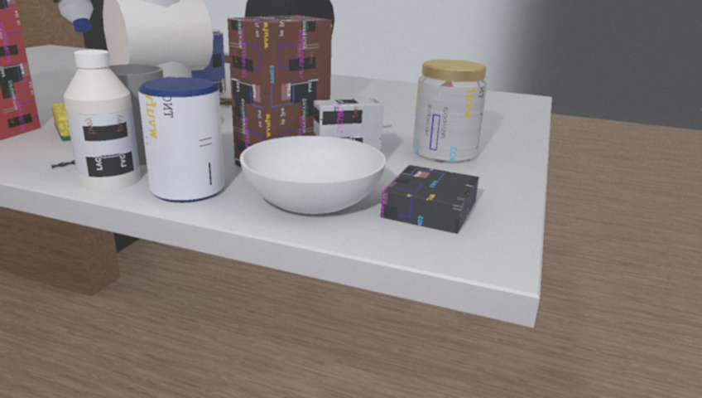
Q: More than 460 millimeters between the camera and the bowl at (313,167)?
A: yep
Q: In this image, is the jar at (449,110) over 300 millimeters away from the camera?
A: yep
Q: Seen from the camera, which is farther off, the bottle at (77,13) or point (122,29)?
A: bottle at (77,13)
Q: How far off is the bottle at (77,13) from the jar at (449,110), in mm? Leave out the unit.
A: 752
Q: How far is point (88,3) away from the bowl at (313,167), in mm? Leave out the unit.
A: 690
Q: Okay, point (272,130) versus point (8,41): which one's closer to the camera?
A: point (272,130)
